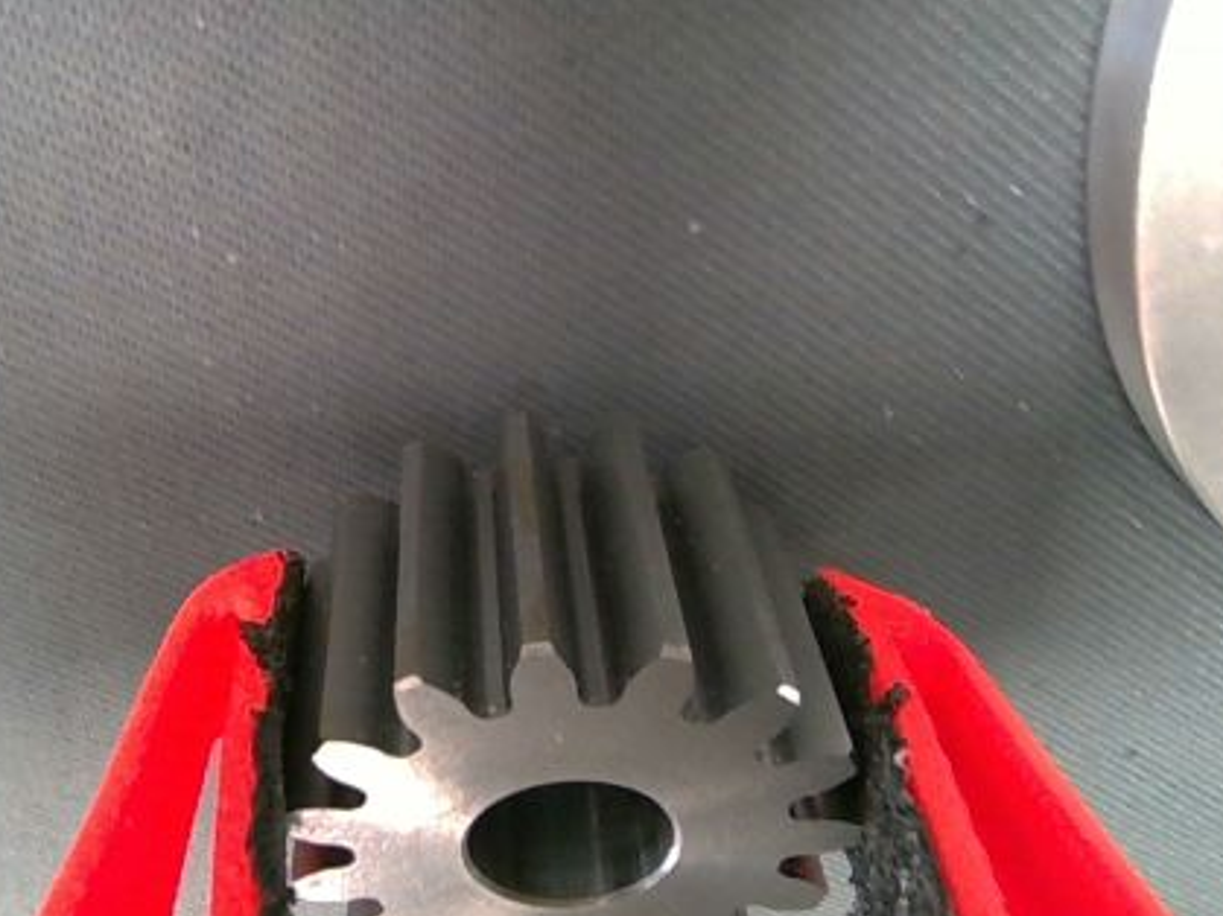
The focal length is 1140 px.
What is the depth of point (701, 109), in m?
0.084
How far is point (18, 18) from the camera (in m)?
0.079
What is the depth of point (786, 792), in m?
0.078
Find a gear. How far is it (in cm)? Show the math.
Position in the image: (573, 733)
Opposite edges: (293, 721), (828, 678)
Size in pixels = √((828 - 293)² + (721 - 678)²) = 537 px
Actual size ≈ 3.8 cm
Distance = focal length × actual size / size in pixels = 1140 × 3.8 / 537 = 8.1 cm
